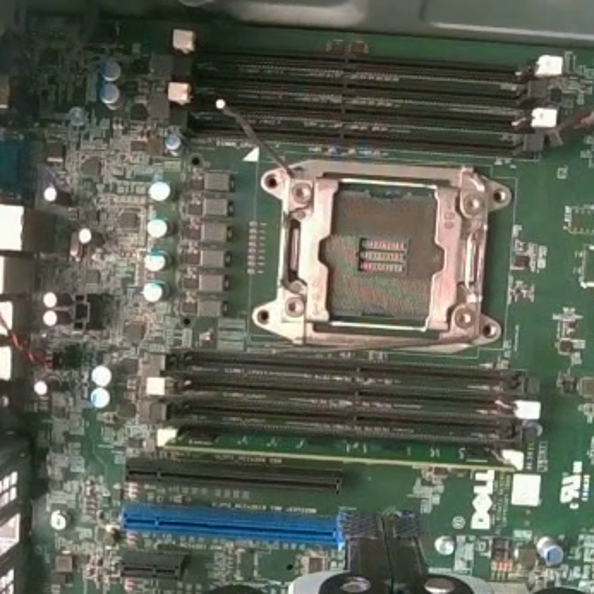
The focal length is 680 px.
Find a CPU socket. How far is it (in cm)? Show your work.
Pixel: (383, 241)
Endpoints: (281, 250), (483, 263)
Size in the image = sqrt((483 - 281)^2 + (263 - 250)^2) = 202 px
True size ≈ 8.3 cm
Distance from the camera = focal length * true size / size in the image = 680 * 8.3 / 202 = 27.9 cm
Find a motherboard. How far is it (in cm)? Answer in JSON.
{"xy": [337, 297], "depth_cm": 28.1}
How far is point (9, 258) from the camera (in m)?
0.261
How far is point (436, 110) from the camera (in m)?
0.278
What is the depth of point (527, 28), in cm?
27.1
